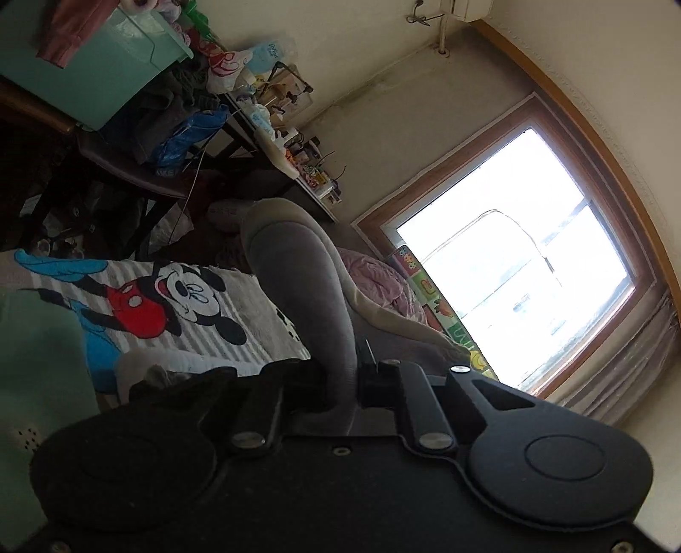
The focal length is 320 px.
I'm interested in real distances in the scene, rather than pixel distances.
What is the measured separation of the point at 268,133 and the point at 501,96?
5.367ft

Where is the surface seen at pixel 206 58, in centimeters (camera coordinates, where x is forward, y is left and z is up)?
(63.6, 35.6, 56.8)

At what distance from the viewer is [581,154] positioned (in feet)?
4.968

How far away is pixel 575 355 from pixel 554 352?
14.3cm

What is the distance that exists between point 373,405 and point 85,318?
250 mm

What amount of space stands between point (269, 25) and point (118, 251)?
3.543 ft

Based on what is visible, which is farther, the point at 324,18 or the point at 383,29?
the point at 383,29

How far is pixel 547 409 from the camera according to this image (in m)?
0.063

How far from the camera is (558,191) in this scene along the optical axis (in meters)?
1.605

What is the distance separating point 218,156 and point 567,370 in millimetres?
2337

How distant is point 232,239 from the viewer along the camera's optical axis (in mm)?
1415

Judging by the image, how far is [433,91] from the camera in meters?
1.707

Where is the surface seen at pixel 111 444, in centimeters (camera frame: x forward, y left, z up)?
(4.7, 4.9, -3.6)

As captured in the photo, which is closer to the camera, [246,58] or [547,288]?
[246,58]

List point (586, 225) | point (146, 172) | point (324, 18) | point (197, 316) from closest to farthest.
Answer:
point (197, 316), point (146, 172), point (324, 18), point (586, 225)

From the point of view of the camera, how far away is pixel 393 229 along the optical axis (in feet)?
5.638

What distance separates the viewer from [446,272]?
5.539ft

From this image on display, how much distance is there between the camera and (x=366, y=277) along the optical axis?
1.451 metres

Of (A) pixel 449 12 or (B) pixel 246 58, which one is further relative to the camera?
(A) pixel 449 12

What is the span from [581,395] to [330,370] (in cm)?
209.7

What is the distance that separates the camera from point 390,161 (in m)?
1.734

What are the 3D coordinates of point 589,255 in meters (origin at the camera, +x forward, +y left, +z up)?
(1.557, -1.556, 0.124)

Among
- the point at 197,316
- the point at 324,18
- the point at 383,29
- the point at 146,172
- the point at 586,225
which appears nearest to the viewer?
the point at 197,316
